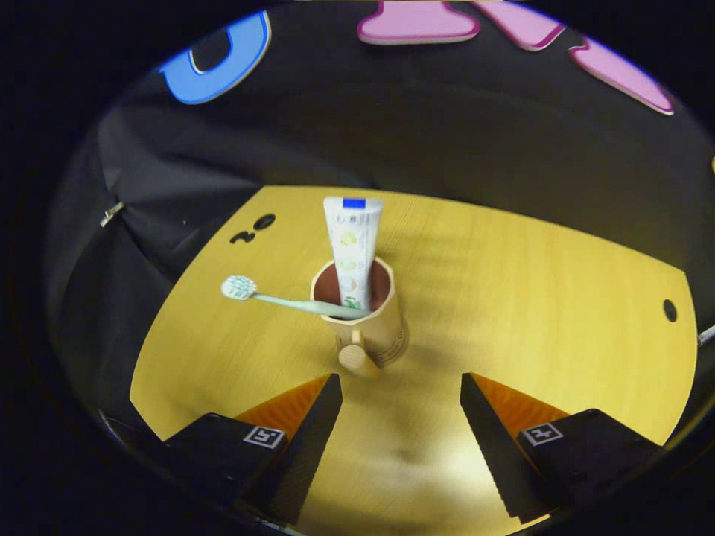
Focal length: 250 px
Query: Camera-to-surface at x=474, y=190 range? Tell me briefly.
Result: The camera is 339 millimeters from the surface at x=474, y=190.
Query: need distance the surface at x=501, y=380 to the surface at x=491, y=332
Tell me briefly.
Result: About 67 millimeters.
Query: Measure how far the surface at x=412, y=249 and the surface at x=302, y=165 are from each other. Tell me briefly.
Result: Close to 300 millimeters.
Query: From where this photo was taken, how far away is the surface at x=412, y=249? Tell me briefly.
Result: Roughly 347 millimeters.
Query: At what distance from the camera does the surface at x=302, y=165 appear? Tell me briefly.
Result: Maybe 440 millimeters.
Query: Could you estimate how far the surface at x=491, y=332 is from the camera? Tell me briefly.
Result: The camera is 238 millimeters from the surface at x=491, y=332.
